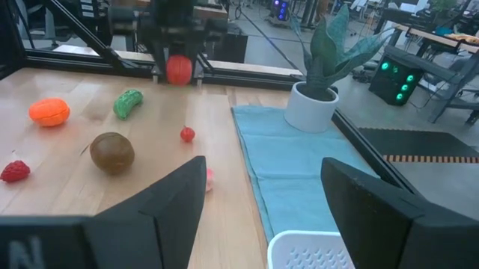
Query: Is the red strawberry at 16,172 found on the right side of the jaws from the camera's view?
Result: no
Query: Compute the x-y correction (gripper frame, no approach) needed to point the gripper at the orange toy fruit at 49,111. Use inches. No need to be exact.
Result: left by 12 inches / down by 2 inches
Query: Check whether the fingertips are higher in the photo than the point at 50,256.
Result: yes
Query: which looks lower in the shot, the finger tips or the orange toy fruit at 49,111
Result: the finger tips
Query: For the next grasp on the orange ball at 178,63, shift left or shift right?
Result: left
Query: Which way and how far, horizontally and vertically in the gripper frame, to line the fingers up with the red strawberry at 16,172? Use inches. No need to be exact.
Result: left by 11 inches / down by 4 inches
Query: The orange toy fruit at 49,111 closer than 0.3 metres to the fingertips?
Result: no
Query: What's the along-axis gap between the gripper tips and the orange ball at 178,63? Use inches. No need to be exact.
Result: about 11 inches
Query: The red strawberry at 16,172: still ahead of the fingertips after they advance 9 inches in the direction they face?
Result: no
